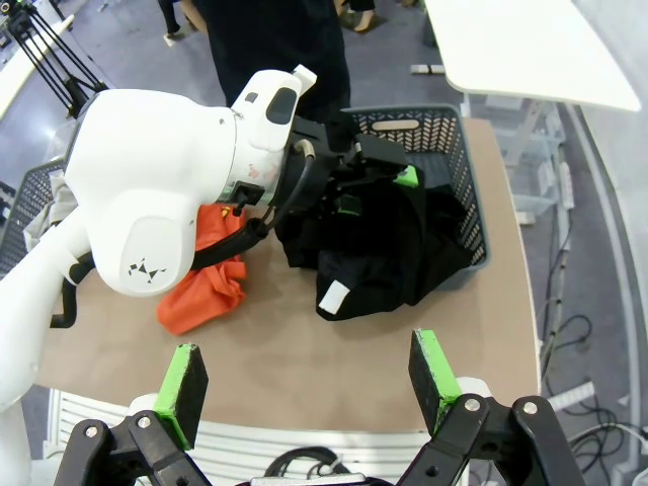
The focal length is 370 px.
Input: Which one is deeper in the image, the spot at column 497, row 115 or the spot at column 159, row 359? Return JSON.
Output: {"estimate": "spot at column 497, row 115"}
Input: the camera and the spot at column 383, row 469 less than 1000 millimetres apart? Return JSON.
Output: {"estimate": true}
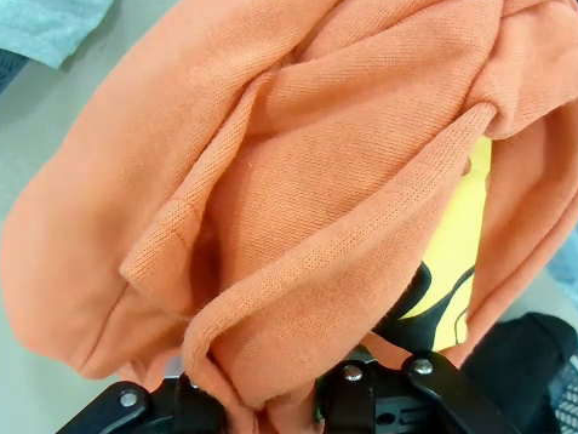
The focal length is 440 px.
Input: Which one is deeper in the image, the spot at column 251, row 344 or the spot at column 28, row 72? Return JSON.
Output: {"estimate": "spot at column 28, row 72"}
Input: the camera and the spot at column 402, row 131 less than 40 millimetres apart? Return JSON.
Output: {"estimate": false}
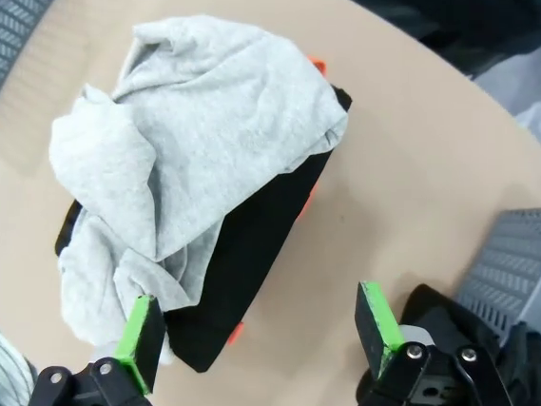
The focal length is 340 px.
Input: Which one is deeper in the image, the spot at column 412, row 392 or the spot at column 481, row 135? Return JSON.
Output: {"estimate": "spot at column 481, row 135"}
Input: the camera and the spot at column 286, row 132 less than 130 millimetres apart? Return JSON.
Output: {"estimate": false}
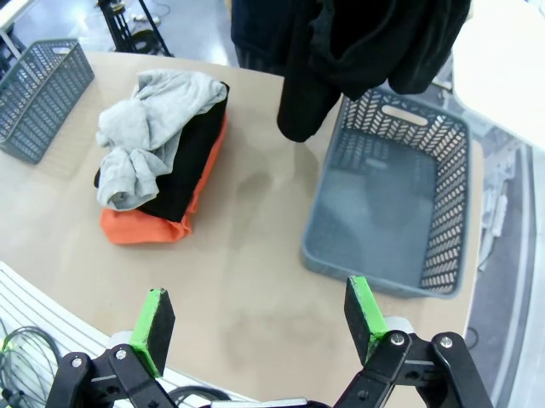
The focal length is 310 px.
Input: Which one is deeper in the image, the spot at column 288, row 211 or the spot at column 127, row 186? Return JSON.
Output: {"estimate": "spot at column 288, row 211"}
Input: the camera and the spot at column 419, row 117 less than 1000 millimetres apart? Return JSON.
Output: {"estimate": true}
